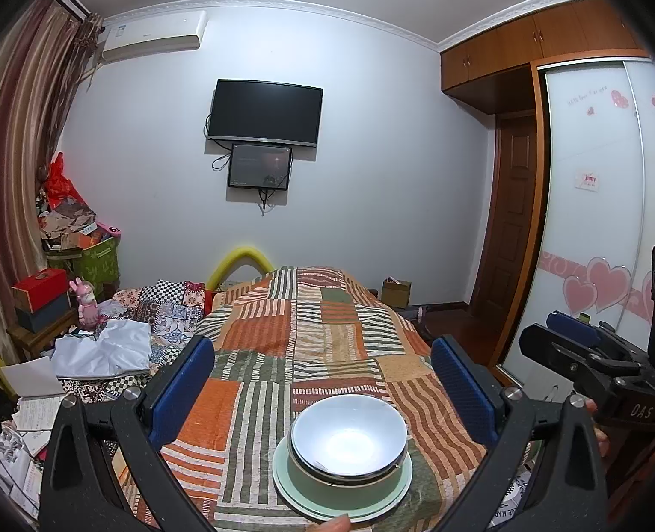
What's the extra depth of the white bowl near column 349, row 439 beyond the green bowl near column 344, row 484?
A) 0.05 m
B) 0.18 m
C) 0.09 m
C) 0.09 m
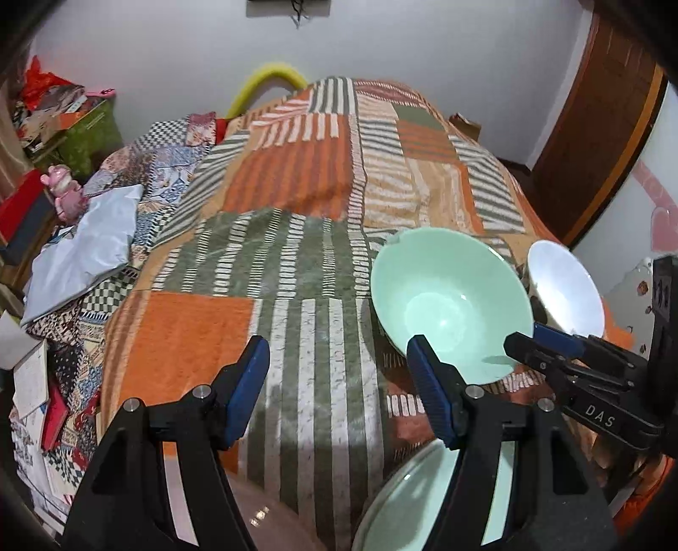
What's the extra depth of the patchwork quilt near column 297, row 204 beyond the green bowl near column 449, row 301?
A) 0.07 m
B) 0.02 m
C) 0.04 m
A) 0.07 m
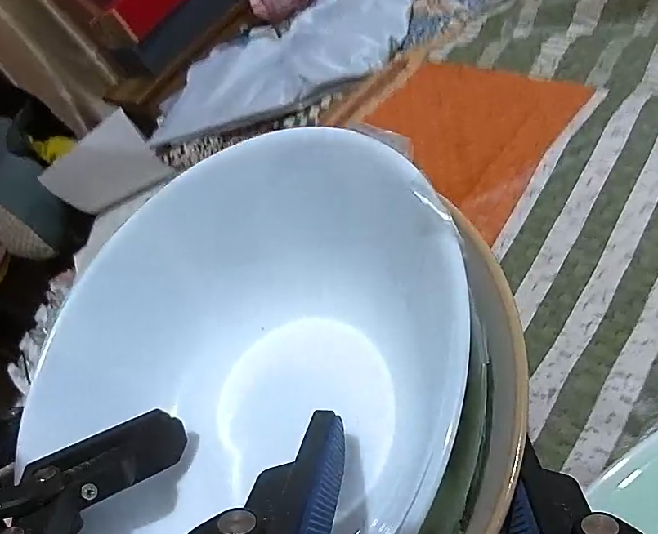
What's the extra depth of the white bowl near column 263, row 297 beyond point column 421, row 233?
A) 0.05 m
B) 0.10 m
A) 0.05 m
